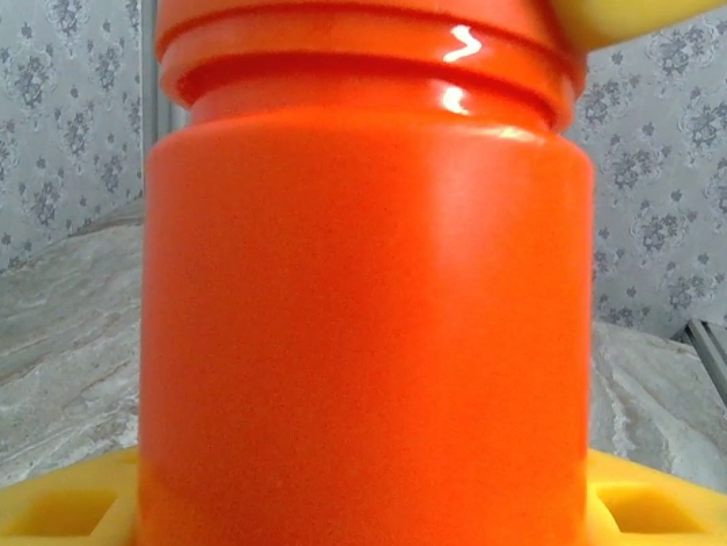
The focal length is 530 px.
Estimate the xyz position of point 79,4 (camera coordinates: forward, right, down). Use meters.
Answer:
(0.537, -0.298, -0.281)

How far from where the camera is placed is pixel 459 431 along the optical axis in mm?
48

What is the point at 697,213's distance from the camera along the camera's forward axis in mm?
622

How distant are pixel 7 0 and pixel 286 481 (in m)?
0.577

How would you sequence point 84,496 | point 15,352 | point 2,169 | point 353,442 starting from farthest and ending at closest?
point 2,169 → point 15,352 → point 84,496 → point 353,442

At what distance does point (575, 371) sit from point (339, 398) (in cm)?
2.6

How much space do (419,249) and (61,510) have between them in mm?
57

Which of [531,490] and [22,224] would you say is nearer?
[531,490]

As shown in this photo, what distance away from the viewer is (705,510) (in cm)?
6.5

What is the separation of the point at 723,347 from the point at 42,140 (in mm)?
791

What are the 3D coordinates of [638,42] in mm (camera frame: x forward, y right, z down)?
(563, 290, -243)

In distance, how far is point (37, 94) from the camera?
20.31 inches

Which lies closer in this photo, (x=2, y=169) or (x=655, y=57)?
(x=2, y=169)

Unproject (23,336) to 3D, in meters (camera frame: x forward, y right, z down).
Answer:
(0.430, -0.283, 0.053)

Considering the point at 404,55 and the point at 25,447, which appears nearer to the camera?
the point at 404,55

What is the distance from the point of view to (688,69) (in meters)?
0.564

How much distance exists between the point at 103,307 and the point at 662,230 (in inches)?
24.43

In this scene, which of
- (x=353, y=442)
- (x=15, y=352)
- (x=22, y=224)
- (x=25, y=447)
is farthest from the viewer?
(x=22, y=224)

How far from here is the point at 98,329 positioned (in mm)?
456

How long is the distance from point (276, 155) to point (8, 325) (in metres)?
0.493

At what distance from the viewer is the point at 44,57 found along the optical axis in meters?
0.511

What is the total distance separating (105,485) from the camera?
68 mm

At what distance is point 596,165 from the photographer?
624 mm
